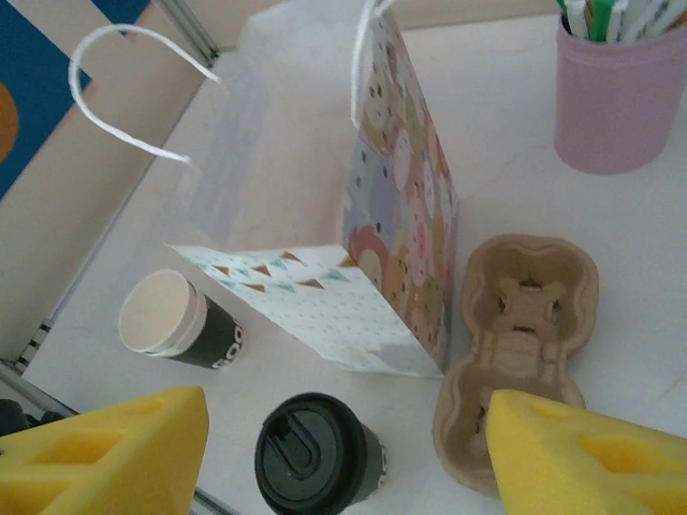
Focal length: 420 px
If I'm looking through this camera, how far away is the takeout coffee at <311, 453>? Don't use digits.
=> Thirty centimetres
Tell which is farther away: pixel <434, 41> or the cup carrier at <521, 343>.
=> Pixel <434, 41>
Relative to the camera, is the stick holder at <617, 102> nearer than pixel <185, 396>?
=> No
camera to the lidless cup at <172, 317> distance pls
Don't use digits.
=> Forty-one centimetres
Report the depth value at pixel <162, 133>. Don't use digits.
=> Eighty-nine centimetres
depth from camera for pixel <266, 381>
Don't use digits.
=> Forty-eight centimetres
